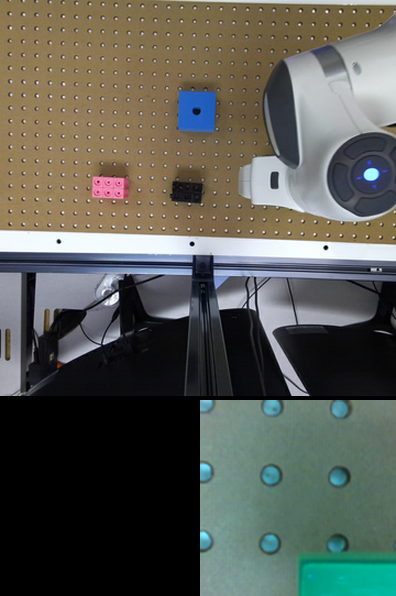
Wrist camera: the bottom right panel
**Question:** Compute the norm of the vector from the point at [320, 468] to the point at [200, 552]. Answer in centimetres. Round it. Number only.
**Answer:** 5

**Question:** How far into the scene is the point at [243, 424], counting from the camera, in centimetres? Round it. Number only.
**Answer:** 19

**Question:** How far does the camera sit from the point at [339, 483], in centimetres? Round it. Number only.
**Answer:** 20

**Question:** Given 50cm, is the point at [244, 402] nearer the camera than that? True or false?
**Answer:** true

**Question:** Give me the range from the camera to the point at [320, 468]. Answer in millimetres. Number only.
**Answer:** 193

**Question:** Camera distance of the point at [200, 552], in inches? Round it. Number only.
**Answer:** 8

